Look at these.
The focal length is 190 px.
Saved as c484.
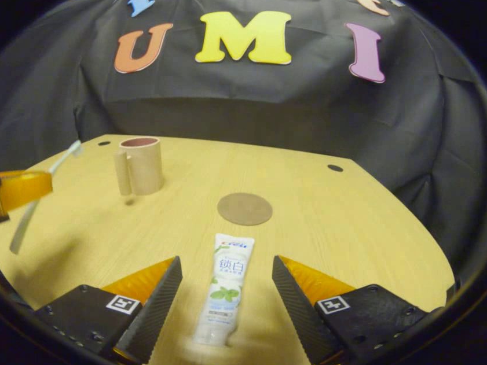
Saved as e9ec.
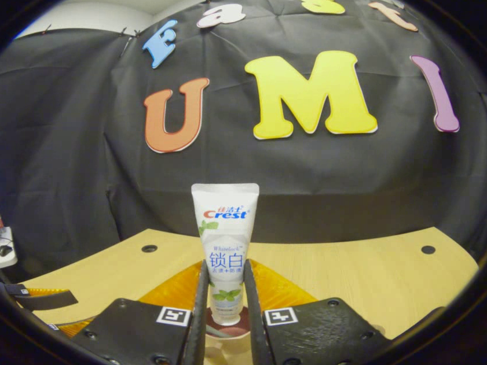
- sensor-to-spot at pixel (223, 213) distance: 102 millimeters
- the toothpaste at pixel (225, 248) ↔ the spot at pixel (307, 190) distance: 398 millimeters
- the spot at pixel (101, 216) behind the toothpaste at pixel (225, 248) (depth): 566 millimeters
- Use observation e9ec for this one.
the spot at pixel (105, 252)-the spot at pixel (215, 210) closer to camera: the spot at pixel (215, 210)
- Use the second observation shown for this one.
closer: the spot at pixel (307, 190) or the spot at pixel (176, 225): the spot at pixel (307, 190)
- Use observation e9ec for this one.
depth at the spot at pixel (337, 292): 262 millimeters
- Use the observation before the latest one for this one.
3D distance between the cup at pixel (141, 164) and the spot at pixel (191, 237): 146 millimeters
